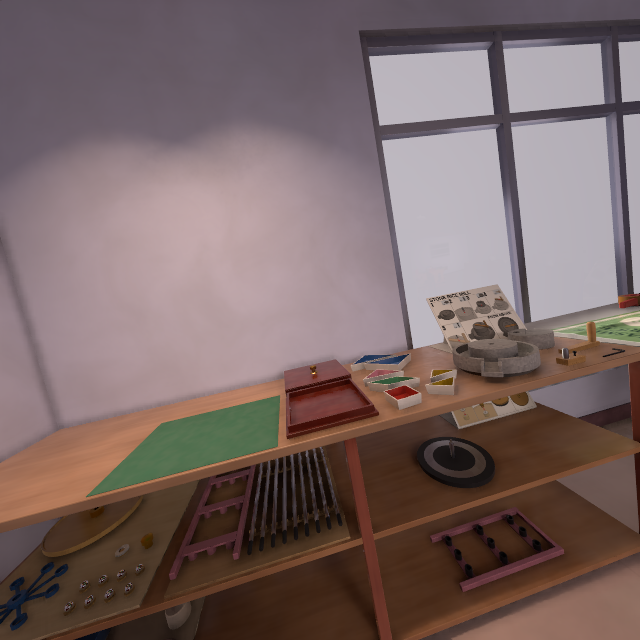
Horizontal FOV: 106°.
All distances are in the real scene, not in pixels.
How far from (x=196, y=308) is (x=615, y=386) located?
2.59 meters

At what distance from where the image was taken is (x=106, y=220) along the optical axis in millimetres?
1084

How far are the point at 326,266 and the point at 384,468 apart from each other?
0.94m

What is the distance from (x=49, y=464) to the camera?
0.79 meters

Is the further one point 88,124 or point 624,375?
point 624,375

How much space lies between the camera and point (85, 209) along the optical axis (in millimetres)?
1069

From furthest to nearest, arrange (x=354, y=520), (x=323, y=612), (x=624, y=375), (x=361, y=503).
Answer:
(x=624, y=375) → (x=323, y=612) → (x=354, y=520) → (x=361, y=503)

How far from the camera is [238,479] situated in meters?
1.04

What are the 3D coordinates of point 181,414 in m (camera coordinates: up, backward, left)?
(-0.393, -1.004, 0.576)

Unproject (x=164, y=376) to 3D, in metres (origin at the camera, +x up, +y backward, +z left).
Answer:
(-0.273, -1.164, 0.750)

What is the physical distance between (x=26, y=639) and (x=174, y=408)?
635 millimetres

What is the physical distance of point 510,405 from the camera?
1159 millimetres

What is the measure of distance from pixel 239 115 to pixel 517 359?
1528 millimetres

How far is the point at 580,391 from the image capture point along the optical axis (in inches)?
60.18

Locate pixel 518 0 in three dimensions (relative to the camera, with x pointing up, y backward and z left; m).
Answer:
(1.714, -1.294, -1.065)

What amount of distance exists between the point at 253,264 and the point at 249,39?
1.03 metres

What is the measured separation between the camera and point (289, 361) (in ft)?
4.09

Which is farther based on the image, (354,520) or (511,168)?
(511,168)

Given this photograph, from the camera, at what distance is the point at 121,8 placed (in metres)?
1.04

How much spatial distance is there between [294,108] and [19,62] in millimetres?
1135

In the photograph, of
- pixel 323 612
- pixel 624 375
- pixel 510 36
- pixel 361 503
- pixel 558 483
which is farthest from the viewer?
pixel 624 375

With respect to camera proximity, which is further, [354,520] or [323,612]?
[323,612]

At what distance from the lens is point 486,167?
1.76 metres
